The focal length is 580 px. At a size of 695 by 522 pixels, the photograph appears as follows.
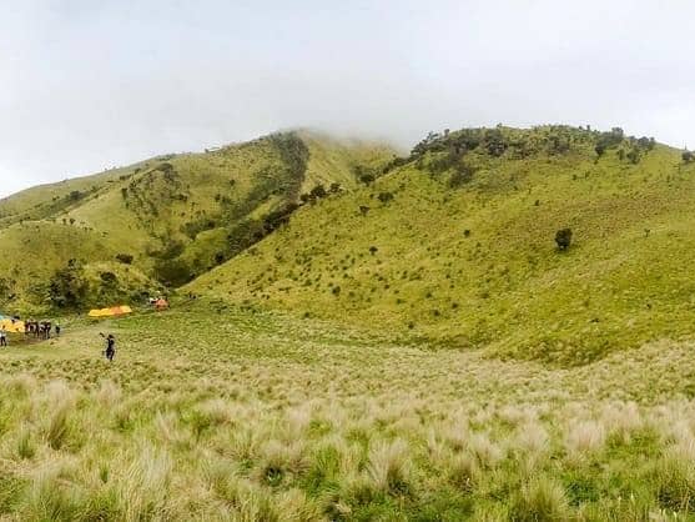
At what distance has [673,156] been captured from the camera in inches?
3069

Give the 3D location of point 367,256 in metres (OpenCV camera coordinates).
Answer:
(2.60, -0.57, 77.06)

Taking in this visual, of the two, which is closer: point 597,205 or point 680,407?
point 680,407

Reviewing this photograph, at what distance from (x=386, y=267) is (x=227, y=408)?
6071cm

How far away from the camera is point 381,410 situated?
13.2 metres

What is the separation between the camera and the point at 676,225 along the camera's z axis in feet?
186

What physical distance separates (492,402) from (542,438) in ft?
27.7

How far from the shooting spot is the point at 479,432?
31.8 feet

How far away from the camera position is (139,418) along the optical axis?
9544 mm

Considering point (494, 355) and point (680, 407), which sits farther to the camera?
point (494, 355)

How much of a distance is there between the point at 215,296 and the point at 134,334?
65.4ft

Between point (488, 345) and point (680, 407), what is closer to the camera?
point (680, 407)

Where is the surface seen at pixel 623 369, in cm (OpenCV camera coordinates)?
(1309, 513, 2807)

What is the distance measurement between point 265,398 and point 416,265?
53.7 meters

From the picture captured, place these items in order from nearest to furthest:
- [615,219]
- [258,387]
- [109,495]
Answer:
1. [109,495]
2. [258,387]
3. [615,219]

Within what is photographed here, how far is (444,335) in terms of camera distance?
49.0 m

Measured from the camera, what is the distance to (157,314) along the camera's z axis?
207 feet

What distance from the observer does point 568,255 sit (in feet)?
195

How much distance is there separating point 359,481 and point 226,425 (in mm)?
3489

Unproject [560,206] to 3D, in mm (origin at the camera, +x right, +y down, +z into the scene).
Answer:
(25915, -6594, 71605)

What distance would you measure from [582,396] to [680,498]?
46.0 feet

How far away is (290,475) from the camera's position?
7242 millimetres

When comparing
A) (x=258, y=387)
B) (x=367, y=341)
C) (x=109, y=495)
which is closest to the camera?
(x=109, y=495)
